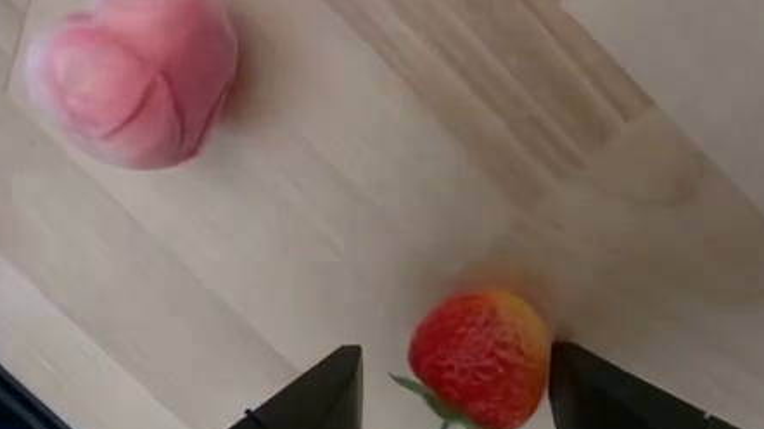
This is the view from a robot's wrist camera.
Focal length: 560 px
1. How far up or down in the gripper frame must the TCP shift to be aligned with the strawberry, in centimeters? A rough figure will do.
up by 1
